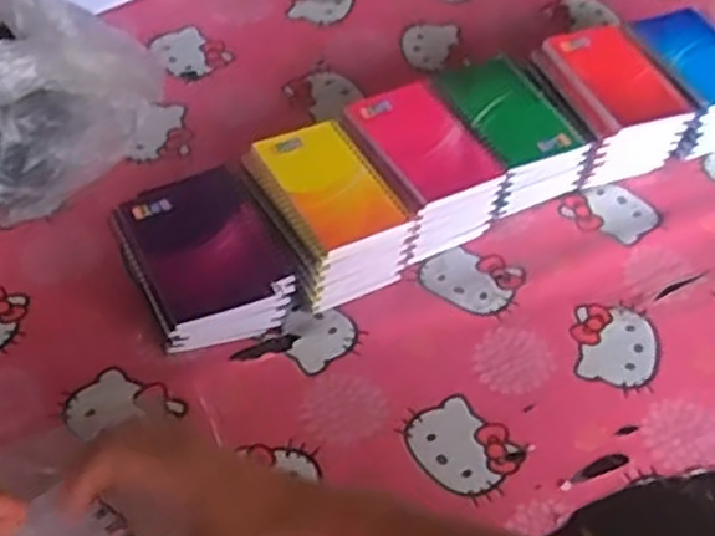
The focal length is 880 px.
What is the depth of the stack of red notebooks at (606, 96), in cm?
82.6
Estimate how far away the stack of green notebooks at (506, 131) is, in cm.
80.2
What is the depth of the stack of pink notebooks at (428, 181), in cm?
77.1
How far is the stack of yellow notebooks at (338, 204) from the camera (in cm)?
73.9
